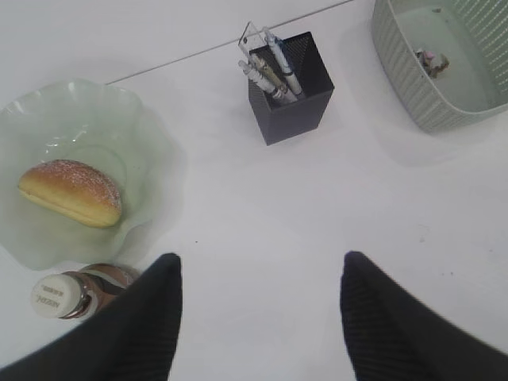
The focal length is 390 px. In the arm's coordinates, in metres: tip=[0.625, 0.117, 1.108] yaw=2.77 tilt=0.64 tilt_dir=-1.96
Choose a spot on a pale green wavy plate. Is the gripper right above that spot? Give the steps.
Pale green wavy plate: pixel (152, 135)
Going straight down, the gripper lands at: (253, 283)
Gap right in the picture: about -0.122 m
Gap up in the picture: about 0.168 m
Picture right, in the arm's axes = (cos(yaw), sin(yaw)) = (cos(2.77), sin(2.77)) = (-0.932, 0.363)
Picture up, in the arm's axes = (-sin(yaw), cos(yaw)) = (-0.363, -0.932)
Move = gap right * picture right + gap up * picture up = -0.122 * (-0.932, 0.363) + 0.168 * (-0.363, -0.932) = (0.053, -0.201) m
Target = tip + move = (0.625, 0.117) + (0.053, -0.201) = (0.678, -0.084) m
Length of the move = sqrt(0.053^2 + (-0.201)^2) = 0.208 m
Lined up (within 0.02 m)? 0.208 >= 0.02, so no
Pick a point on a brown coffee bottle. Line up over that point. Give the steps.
Brown coffee bottle: pixel (67, 293)
Going straight down, the gripper lands at: (253, 283)
Gap right in the picture: about -0.140 m
Gap up in the picture: about -0.009 m
Picture right, in the arm's axes = (cos(yaw), sin(yaw)) = (cos(2.77), sin(2.77)) = (-0.932, 0.363)
Picture up, in the arm's axes = (-sin(yaw), cos(yaw)) = (-0.363, -0.932)
Move = gap right * picture right + gap up * picture up = -0.140 * (-0.932, 0.363) + (-0.009) * (-0.363, -0.932) = (0.134, -0.042) m
Target = tip + move = (0.625, 0.117) + (0.134, -0.042) = (0.759, 0.075) m
Length of the move = sqrt(0.134^2 + (-0.042)^2) = 0.140 m
Lined up before the move (within 0.02 m)? 0.140 >= 0.02, so no
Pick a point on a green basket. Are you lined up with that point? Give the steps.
Green basket: pixel (421, 111)
Going straight down, the gripper lands at: (253, 283)
Gap right in the picture: about 0.196 m
Gap up in the picture: about 0.201 m
Picture right, in the arm's axes = (cos(yaw), sin(yaw)) = (cos(2.77), sin(2.77)) = (-0.932, 0.363)
Picture up, in the arm's axes = (-sin(yaw), cos(yaw)) = (-0.363, -0.932)
Move = gap right * picture right + gap up * picture up = 0.196 * (-0.932, 0.363) + 0.201 * (-0.363, -0.932) = (-0.256, -0.116) m
Target = tip + move = (0.625, 0.117) + (-0.256, -0.116) = (0.369, 0.001) m
Length of the move = sqrt((-0.256)^2 + (-0.116)^2) = 0.281 m
Lined up (within 0.02 m)? 0.281 >= 0.02, so no
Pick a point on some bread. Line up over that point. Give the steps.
Bread: pixel (72, 193)
Going straight down, the gripper lands at: (253, 283)
Gap right in the picture: about -0.194 m
Gap up in the picture: about 0.091 m
Picture right, in the arm's axes = (cos(yaw), sin(yaw)) = (cos(2.77), sin(2.77)) = (-0.932, 0.363)
Picture up, in the arm's axes = (-sin(yaw), cos(yaw)) = (-0.363, -0.932)
Move = gap right * picture right + gap up * picture up = -0.194 * (-0.932, 0.363) + 0.091 * (-0.363, -0.932) = (0.148, -0.155) m
Target = tip + move = (0.625, 0.117) + (0.148, -0.155) = (0.773, -0.038) m
Length of the move = sqrt(0.148^2 + (-0.155)^2) = 0.214 m
Lined up before the move (within 0.02 m)? 0.214 >= 0.02, so no
